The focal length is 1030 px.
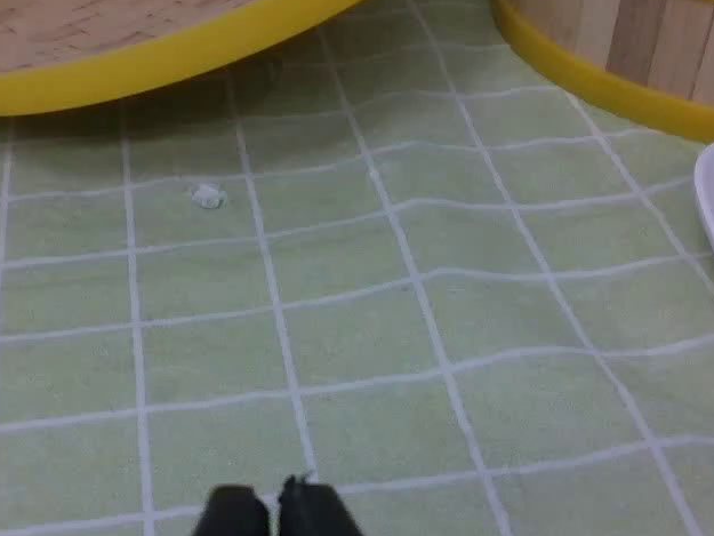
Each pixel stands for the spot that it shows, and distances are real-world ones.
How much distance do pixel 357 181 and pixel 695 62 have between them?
0.445 ft

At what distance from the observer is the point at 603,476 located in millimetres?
299

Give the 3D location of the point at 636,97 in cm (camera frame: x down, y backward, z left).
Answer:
(-6.9, -43.5, -11.2)

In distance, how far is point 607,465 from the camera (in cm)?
30.1

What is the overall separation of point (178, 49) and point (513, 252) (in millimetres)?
137

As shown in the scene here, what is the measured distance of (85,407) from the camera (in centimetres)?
31.2

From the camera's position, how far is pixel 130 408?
31.3cm

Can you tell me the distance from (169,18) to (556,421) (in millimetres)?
266

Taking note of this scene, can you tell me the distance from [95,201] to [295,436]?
0.467 ft

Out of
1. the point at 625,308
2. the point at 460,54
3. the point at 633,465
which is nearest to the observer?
the point at 633,465

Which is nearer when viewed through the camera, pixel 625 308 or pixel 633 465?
pixel 633 465

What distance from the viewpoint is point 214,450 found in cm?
30.2

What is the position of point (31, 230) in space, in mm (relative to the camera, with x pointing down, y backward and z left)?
(-14, -379, 122)

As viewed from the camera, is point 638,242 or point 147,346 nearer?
point 147,346

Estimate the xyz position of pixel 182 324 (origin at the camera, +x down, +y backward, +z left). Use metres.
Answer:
(0.019, -0.342, 0.059)

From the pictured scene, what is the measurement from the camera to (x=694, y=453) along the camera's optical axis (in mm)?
306

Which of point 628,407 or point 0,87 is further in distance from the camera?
point 0,87

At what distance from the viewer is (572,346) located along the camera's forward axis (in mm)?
337

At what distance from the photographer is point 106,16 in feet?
1.59

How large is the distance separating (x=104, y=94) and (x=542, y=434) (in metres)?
0.19

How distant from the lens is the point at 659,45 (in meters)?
0.42

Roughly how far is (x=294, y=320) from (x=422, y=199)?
81 mm

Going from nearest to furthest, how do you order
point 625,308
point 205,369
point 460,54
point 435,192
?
point 205,369
point 625,308
point 435,192
point 460,54
